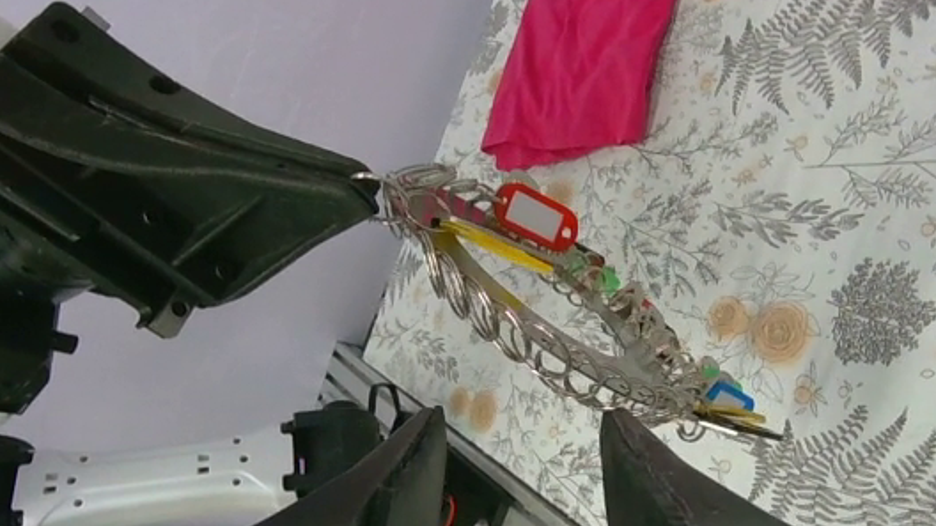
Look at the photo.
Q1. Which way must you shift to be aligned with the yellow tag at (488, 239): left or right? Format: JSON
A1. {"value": "left"}

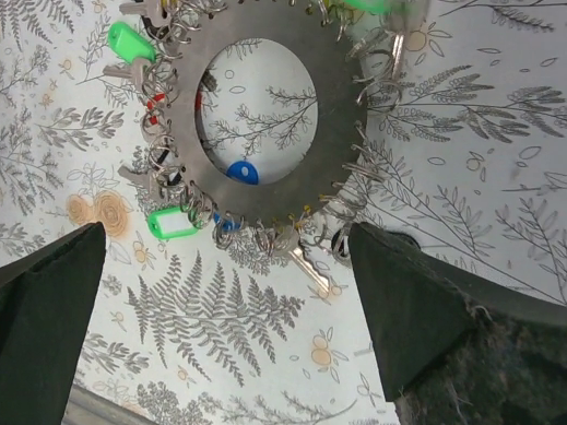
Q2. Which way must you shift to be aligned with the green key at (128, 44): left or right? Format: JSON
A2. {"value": "left"}

